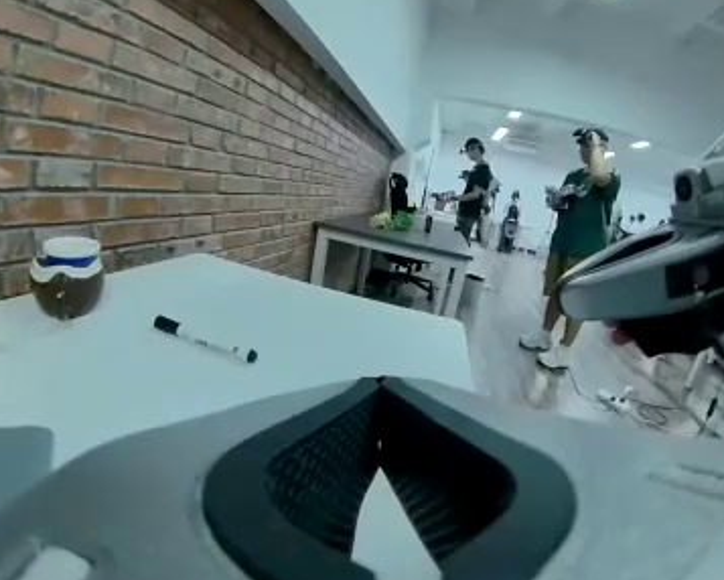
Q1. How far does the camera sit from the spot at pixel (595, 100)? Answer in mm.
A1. 2184 mm

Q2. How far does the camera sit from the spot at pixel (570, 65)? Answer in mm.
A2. 2138 mm

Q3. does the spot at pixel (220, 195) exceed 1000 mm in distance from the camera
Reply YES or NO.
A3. NO

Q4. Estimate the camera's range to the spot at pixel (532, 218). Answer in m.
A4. 4.009 m

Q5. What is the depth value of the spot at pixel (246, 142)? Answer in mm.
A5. 852 mm

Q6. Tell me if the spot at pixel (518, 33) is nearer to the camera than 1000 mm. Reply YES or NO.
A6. NO

